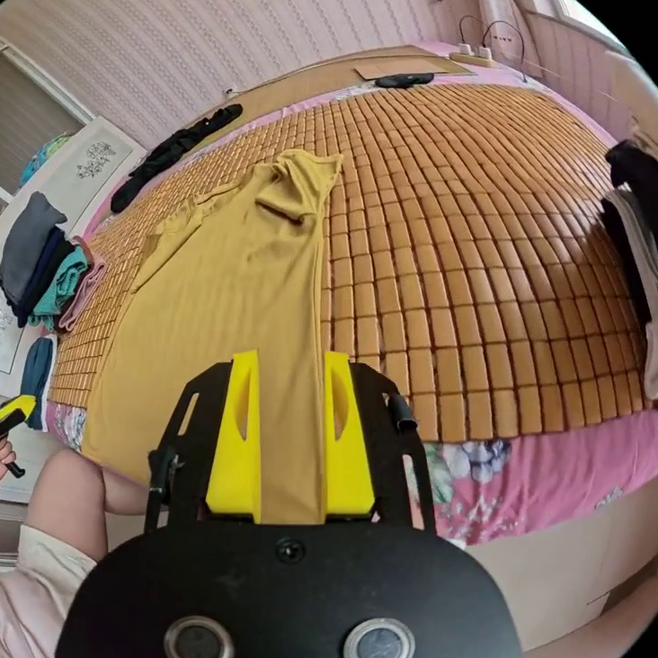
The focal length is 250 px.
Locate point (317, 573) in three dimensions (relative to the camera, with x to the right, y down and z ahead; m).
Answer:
(0.000, 0.048, 0.035)

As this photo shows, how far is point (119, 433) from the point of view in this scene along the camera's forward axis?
25.1 cm

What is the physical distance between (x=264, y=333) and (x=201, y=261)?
0.190 m

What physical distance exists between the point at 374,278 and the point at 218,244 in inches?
9.56

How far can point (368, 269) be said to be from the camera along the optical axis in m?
0.240

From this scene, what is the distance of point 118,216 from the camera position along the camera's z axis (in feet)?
2.318

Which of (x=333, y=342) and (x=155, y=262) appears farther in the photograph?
(x=155, y=262)

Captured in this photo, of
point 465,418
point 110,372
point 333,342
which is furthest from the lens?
point 110,372

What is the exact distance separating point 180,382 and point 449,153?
45.9 cm

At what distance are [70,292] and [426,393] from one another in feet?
2.436

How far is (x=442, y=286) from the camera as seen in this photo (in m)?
0.210

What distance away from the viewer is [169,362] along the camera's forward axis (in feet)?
0.876

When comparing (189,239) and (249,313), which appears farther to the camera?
(189,239)

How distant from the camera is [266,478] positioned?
7.07 inches

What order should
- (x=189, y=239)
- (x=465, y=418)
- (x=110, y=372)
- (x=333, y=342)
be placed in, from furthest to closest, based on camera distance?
(x=189, y=239)
(x=110, y=372)
(x=333, y=342)
(x=465, y=418)

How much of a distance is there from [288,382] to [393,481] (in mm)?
157

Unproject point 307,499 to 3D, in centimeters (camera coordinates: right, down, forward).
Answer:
(-1.3, 12.9, 16.4)

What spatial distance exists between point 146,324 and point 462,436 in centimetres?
41.4

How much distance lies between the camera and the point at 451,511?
0.143 meters

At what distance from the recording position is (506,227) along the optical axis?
0.715 feet

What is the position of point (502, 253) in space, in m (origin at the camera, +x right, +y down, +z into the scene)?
(0.165, -0.074, 0.208)

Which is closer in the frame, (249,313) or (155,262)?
(249,313)

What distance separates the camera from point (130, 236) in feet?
1.674
